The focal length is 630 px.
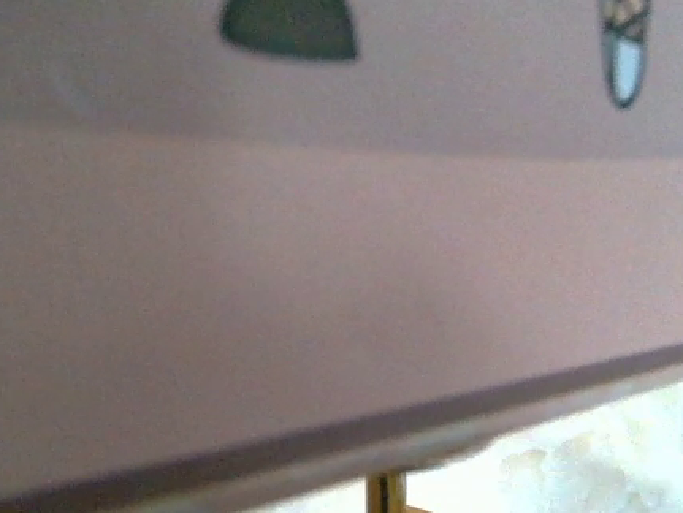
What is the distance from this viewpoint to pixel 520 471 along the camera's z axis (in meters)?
0.17

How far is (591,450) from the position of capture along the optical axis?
0.20 meters

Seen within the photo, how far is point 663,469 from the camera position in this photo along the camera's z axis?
8.73 inches

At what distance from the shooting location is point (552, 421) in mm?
183

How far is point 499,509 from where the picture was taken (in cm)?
17.1

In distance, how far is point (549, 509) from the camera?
18.4cm

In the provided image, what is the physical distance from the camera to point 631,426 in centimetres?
20.7

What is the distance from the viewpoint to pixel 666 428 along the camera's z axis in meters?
0.22

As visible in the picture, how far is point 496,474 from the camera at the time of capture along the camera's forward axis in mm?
169
